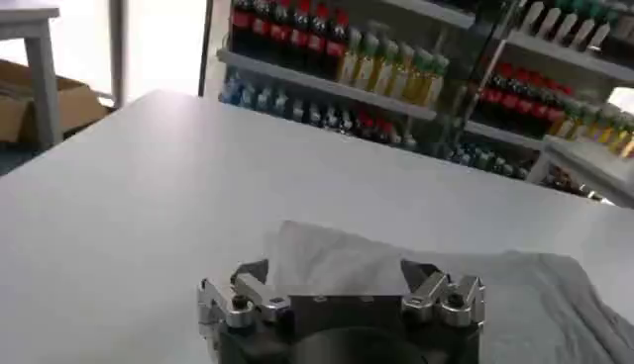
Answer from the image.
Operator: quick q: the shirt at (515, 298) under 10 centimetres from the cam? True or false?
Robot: False
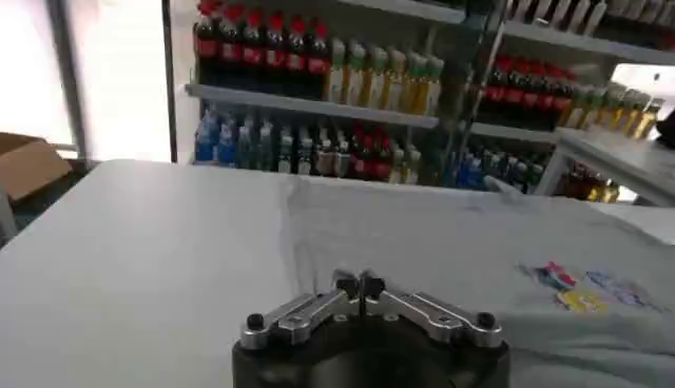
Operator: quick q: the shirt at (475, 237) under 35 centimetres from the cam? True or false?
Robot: False
